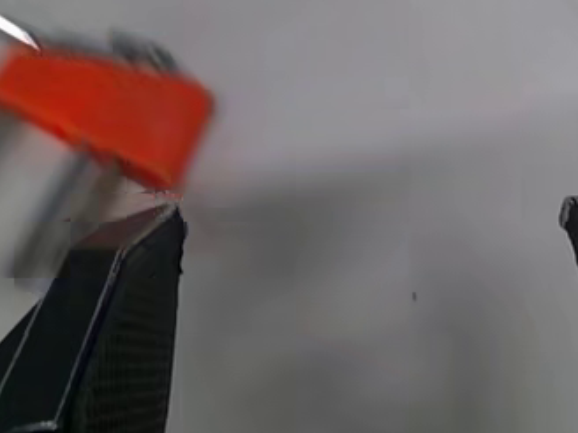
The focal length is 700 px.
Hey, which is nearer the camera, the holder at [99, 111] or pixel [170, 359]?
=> Pixel [170, 359] sits closer.
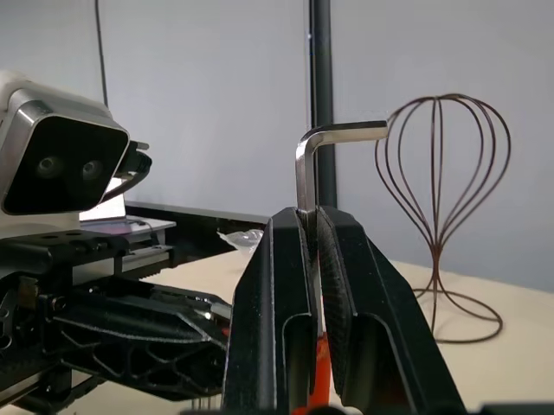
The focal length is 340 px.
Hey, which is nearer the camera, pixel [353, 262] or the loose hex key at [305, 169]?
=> Pixel [353, 262] sits closer.
